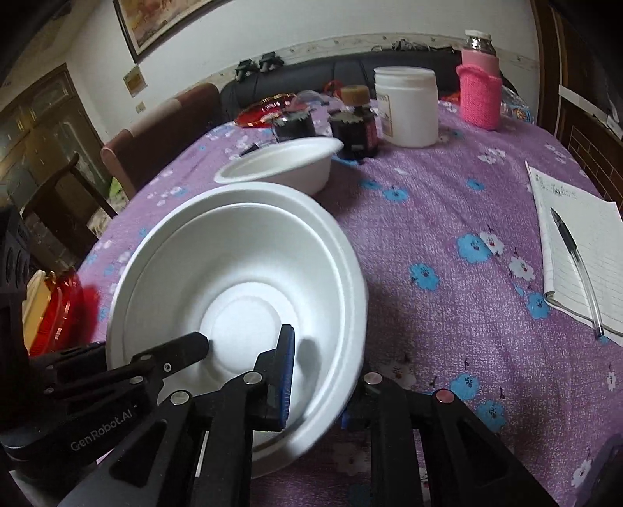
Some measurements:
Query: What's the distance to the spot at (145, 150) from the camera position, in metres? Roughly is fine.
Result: Around 1.03 metres.
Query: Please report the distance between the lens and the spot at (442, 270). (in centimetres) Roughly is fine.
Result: Around 15 centimetres.
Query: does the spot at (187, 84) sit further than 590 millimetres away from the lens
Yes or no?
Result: Yes.
